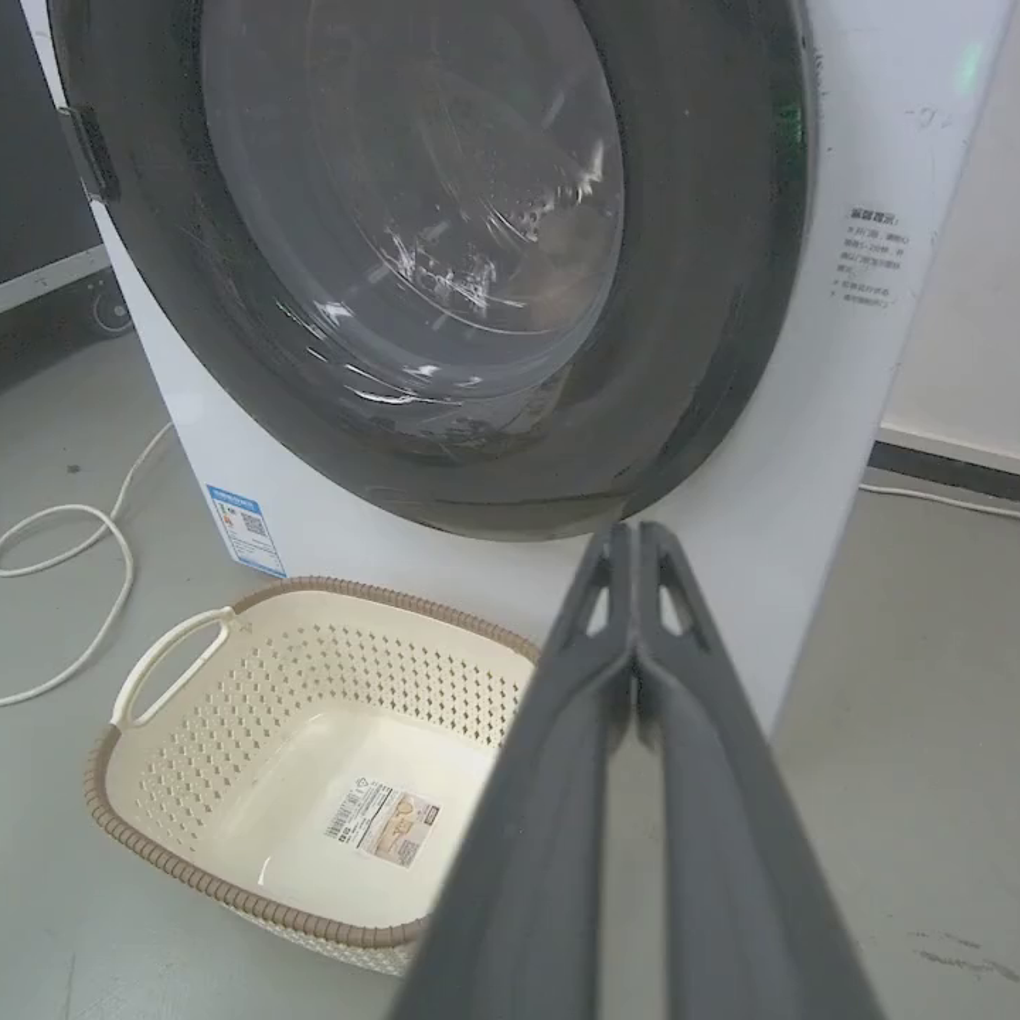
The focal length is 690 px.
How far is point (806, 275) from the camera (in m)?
0.36
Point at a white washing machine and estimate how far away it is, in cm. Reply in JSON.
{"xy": [523, 231], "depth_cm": 42.9}
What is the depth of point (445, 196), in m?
0.44
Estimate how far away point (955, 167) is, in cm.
30.6
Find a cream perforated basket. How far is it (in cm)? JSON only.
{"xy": [284, 784], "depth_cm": 60.4}
